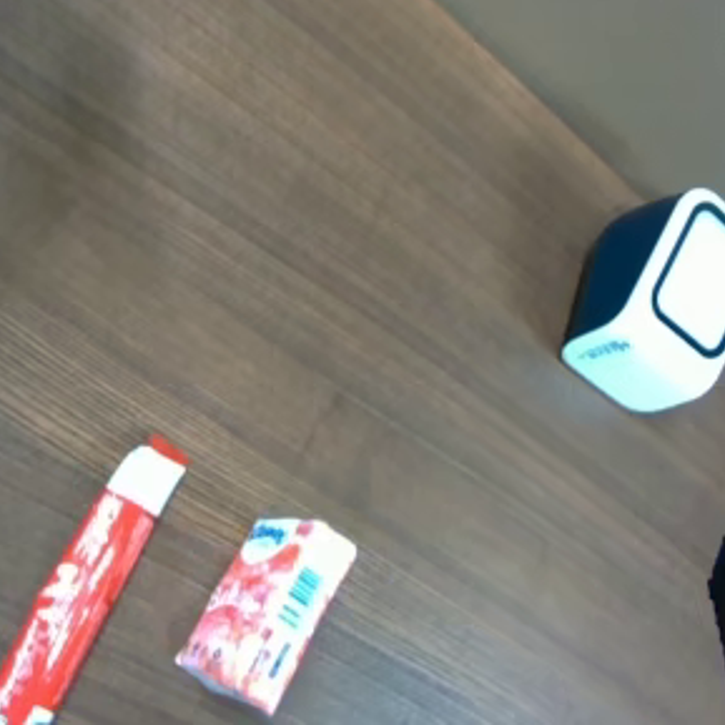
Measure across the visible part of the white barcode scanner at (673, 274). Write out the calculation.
Actual size ≈ 14.3 cm
Edges: (614, 399), (712, 193)
Apparent size = √((712 − 614)² + (399 − 193)²) = 228 px
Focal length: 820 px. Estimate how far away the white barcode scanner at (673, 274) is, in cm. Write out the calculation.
Depth = focal length × actual size ÷ apparent size = 820 × 14.3 ÷ 228 = 51.4 cm
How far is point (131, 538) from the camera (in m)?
0.34
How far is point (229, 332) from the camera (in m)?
0.41
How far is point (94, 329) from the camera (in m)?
0.37
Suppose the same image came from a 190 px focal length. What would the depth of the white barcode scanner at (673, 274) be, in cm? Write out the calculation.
Depth = focal length × actual size ÷ apparent size = 190 × 14.3 ÷ 228 = 11.9 cm
